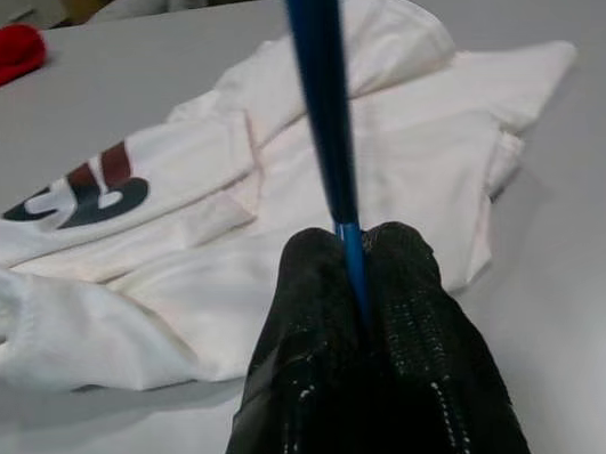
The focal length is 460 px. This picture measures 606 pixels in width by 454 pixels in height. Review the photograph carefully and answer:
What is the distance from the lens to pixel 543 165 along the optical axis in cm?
27.7

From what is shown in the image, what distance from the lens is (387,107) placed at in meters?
0.343

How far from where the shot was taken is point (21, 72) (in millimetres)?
583

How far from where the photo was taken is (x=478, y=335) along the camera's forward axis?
2.69 inches

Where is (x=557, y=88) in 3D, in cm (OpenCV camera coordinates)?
(19.7, -10.7, 33.9)

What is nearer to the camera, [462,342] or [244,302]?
[462,342]

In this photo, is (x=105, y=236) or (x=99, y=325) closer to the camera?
(x=99, y=325)

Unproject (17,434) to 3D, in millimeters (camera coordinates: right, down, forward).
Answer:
(-127, 92, 212)

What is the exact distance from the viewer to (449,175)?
0.255m

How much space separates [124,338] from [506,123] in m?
0.268

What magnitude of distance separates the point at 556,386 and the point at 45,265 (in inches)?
10.81

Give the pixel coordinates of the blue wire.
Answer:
[316, 84]

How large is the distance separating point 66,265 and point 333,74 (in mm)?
258

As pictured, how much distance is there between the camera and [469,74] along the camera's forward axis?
1.166ft

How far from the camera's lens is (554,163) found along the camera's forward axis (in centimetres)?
27.8

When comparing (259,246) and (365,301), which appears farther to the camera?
(259,246)

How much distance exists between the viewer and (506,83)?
13.35 inches

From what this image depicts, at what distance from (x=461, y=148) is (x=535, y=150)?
59 mm
